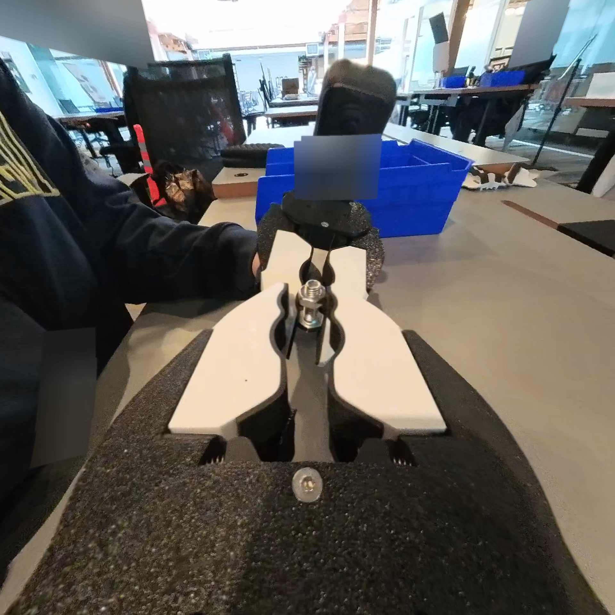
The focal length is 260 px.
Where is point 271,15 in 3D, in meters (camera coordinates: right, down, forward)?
(-0.668, -5.406, 4.783)

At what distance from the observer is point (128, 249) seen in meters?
0.28

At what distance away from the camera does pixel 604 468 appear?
15.4 centimetres

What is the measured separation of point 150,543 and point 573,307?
1.210 feet

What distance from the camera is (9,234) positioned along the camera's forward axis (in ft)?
0.56

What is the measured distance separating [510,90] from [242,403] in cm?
355.7

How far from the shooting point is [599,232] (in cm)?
38.1

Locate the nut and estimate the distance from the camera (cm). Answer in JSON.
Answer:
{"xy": [311, 297], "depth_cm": 12.8}

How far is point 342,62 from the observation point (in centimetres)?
14.6

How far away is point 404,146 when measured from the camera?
49.2 centimetres

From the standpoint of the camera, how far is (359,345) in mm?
86

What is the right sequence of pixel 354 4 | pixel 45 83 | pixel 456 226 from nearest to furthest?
pixel 456 226 < pixel 45 83 < pixel 354 4

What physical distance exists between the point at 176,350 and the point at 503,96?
143.12 inches

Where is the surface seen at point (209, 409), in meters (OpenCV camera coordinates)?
(-0.025, 0.026, 0.066)

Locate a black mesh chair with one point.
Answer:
[186, 106]

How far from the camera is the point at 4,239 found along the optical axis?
169 mm

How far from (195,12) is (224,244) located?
280.61 inches

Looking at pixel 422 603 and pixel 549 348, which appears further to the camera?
pixel 549 348

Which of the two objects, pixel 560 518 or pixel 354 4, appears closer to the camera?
pixel 560 518
